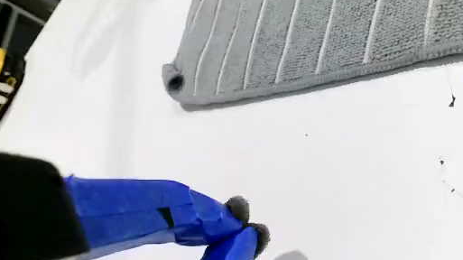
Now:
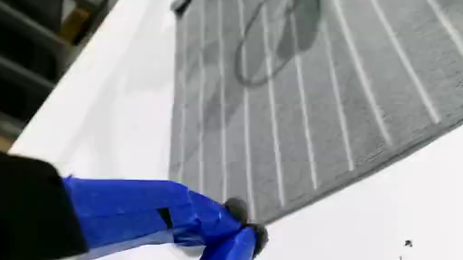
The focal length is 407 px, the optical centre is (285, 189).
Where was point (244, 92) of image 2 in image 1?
out of view
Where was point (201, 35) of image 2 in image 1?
out of view
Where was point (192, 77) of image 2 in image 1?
out of view
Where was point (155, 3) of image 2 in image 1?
out of view
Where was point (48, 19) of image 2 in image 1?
out of view
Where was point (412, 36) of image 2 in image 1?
out of view
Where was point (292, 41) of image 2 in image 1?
out of view
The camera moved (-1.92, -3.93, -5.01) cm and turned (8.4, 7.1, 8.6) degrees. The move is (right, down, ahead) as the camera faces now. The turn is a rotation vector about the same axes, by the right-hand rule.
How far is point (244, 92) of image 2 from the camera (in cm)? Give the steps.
Same point in image 1: out of view, so can't triangulate
Estimated depth ≈ 28.2 cm
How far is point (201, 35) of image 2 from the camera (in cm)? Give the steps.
Same point in image 1: out of view, so can't triangulate
Estimated depth ≈ 34.0 cm
